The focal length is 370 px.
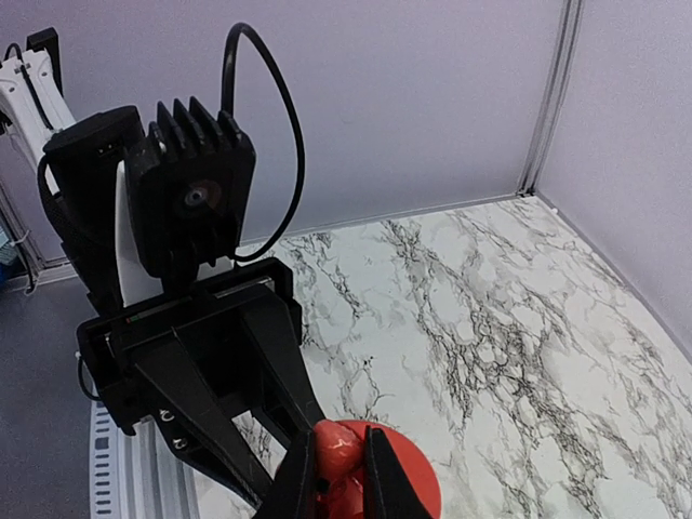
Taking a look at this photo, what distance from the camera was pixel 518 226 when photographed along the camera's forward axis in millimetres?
633

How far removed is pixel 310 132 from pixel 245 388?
47.0cm

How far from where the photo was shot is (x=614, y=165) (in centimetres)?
53.8

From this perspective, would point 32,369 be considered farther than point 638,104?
No

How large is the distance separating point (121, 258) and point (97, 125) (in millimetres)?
82

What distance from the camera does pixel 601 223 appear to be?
59.4 centimetres

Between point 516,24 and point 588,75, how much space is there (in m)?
0.17

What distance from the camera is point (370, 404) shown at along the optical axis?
1.270 ft

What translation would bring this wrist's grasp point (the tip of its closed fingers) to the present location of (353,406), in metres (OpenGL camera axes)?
(0.017, -0.111, -0.293)

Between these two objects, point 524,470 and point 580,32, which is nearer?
point 524,470

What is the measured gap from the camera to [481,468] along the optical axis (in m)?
0.33

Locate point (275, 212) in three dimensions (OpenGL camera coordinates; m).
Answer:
(-0.105, 0.076, -0.626)

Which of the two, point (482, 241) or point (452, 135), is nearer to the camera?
point (482, 241)

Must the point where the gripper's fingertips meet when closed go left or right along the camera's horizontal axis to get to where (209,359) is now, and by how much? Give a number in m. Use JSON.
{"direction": "left", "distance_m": 0.056}

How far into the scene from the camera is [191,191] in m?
0.10

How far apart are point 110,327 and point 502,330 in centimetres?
46.1

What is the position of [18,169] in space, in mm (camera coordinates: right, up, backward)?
(-491, 136, -420)

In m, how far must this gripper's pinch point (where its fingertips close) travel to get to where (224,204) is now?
0.08

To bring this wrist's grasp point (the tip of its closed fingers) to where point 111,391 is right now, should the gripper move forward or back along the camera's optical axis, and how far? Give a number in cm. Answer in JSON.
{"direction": "forward", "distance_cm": 3.7}

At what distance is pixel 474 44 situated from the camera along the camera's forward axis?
0.53m

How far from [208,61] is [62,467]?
1.784 ft

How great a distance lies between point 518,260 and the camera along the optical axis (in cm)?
56.5

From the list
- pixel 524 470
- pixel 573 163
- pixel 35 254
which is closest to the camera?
pixel 524 470

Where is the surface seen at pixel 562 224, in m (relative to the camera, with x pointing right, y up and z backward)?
(0.443, 0.065, -0.640)

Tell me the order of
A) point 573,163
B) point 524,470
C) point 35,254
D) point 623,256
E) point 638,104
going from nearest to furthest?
point 524,470 → point 638,104 → point 35,254 → point 623,256 → point 573,163

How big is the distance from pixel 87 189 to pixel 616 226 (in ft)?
2.50

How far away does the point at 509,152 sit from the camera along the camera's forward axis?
712 millimetres
